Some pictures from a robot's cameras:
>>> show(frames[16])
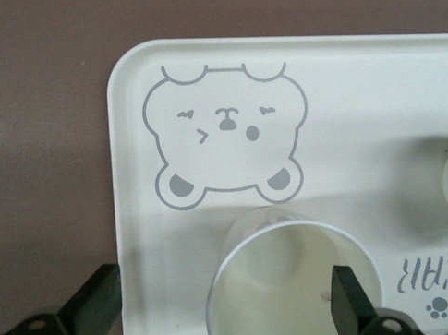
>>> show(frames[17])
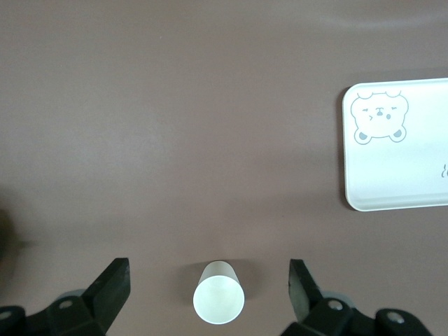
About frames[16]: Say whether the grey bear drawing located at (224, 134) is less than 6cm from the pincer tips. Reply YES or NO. NO.
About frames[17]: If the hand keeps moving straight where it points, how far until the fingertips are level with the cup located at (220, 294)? Around 23.7cm.
